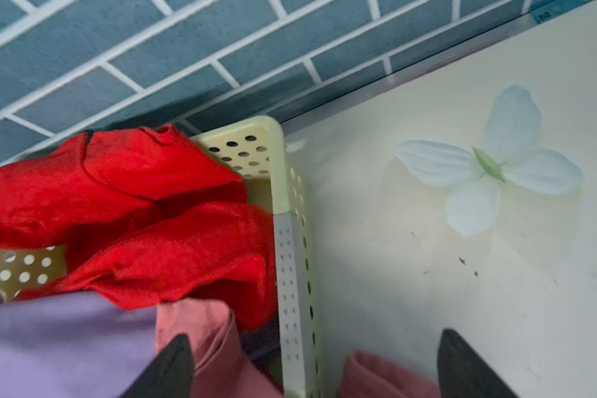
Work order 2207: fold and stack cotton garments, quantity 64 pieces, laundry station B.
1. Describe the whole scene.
A pale yellow plastic basket with holes in its sides stands on a light surface, with red, lavender and pink cloth in and around it. A white flower design with a green center is on the surface to the right, and a blue-grey brick pattern runs along the back. Two dark gripper tips show at the bottom edge.
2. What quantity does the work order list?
64 pieces
3. Is the spot at pixel column 27, row 361 left or right of the robot hand? Answer in a sentence.
Measured against the claw, the spot at pixel column 27, row 361 lies left.
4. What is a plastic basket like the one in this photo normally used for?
Holding or storing things
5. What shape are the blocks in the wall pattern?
Rectangular
6. Am I, at my fingertips, closer than 1.5 inches to the cream lattice basket at pixel column 289, row 257?
No
7. Can you see if the spot at pixel column 132, row 205 is left of the fingertips?
Yes
